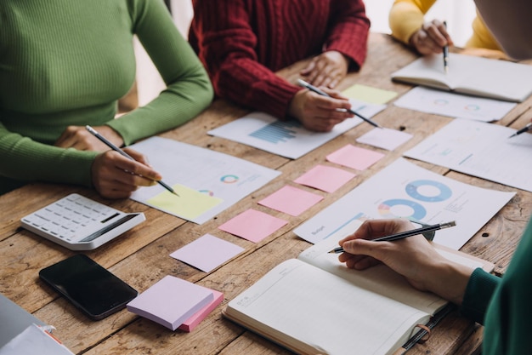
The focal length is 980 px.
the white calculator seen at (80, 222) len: 0.16 meters
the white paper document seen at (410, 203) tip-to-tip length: 0.29 meters
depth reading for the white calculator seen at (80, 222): 1.27 meters
